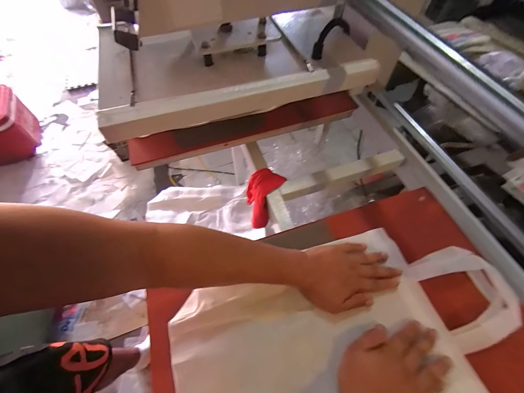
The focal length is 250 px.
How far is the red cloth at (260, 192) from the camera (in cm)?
68.6
